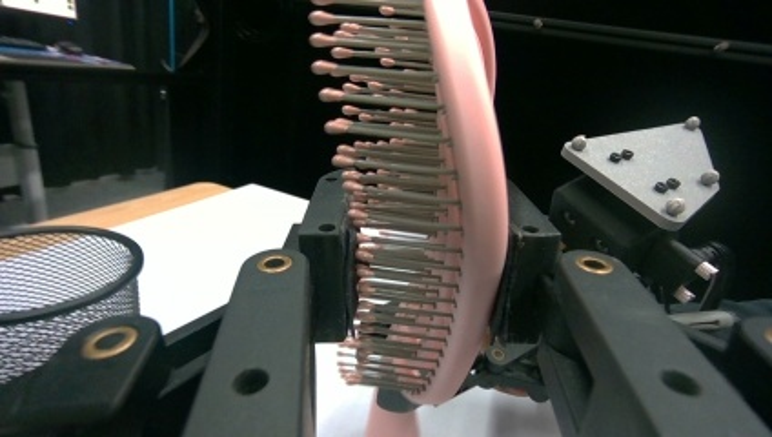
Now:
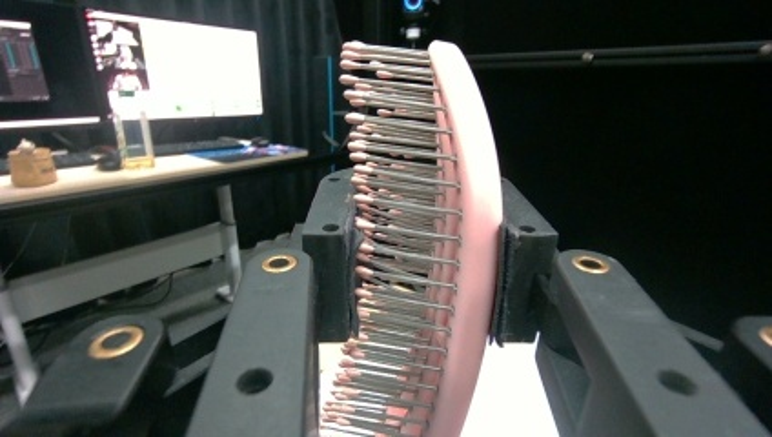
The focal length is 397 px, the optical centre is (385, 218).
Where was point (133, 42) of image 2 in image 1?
out of view
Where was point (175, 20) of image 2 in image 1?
out of view
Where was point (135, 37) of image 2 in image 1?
out of view
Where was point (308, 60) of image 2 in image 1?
out of view
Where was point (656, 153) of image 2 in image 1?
hidden
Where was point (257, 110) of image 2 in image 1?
[69, 12]
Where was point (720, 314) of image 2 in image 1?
hidden
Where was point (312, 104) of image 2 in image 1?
[149, 26]
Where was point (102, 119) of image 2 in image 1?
out of view
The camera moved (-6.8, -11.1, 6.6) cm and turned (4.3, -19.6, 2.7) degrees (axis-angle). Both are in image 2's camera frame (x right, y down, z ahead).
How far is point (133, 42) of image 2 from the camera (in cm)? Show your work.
Match in image 1: out of view, so can't triangulate
Depth by eye ~ 129.8 cm
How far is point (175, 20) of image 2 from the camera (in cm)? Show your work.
Match in image 1: out of view, so can't triangulate
Depth by eye ~ 137.3 cm
